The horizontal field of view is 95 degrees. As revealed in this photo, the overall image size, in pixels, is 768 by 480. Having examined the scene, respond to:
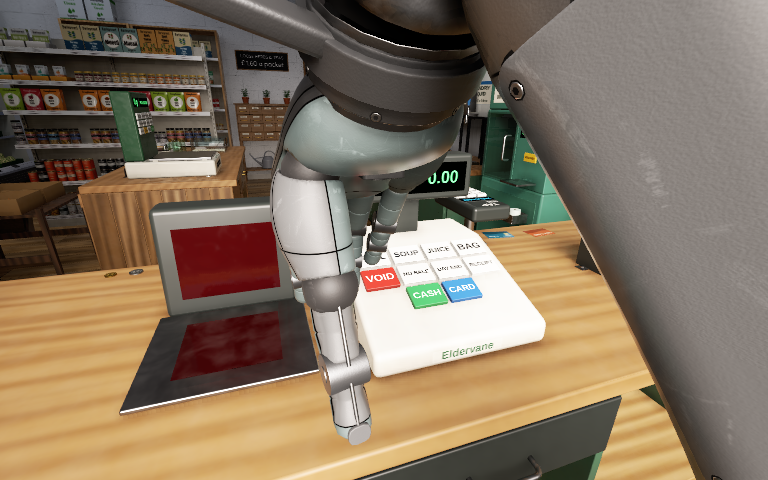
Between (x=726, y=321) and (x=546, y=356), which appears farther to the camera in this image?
(x=546, y=356)

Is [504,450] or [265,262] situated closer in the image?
[504,450]

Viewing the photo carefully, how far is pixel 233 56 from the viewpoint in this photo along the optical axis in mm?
5702

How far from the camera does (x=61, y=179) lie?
3701mm

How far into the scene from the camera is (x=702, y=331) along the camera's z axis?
0.211 feet

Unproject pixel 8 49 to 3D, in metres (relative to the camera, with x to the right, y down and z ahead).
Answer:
(-3.443, -1.746, 3.236)

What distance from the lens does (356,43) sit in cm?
9.6

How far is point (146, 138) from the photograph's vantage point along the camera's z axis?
1883 mm

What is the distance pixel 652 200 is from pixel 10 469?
0.598 m

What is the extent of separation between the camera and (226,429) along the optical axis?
425 millimetres

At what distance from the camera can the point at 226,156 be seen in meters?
2.665

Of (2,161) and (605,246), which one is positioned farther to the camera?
(2,161)

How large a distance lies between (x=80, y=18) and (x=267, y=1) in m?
6.736

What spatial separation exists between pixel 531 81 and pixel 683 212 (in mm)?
34

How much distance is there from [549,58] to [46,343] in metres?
0.794

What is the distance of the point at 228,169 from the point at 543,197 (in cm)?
176.3

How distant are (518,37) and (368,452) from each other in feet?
1.434

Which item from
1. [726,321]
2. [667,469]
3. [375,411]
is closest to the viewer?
[726,321]

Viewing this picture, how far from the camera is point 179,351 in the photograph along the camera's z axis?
1.786ft

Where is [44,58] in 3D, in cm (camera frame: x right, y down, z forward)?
(-341.5, -182.5, 355.0)

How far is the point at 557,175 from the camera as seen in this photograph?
73mm

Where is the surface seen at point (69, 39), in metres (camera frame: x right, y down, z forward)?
(-2.990, -1.906, 3.356)

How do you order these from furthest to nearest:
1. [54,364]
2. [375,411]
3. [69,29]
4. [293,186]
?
[69,29] → [54,364] → [375,411] → [293,186]
